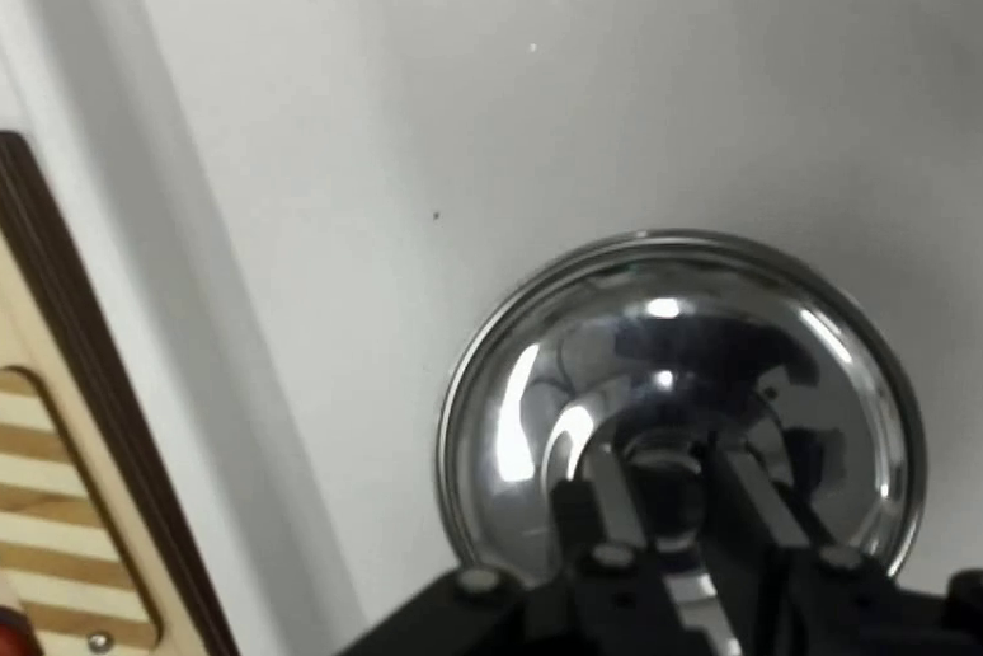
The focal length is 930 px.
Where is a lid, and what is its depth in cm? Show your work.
Location: (677, 336)
Endpoints: (445, 398), (922, 432)
Apparent span = sqrt((922 - 445)**2 + (432 - 398)**2) = 478 px
Physical span ~ 9.6 cm
Distance = focal length * physical span / apparent span = 930 * 9.6 / 478 = 18.7 cm
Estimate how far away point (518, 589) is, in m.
0.119
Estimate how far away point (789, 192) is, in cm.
22.1
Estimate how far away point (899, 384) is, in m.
0.185
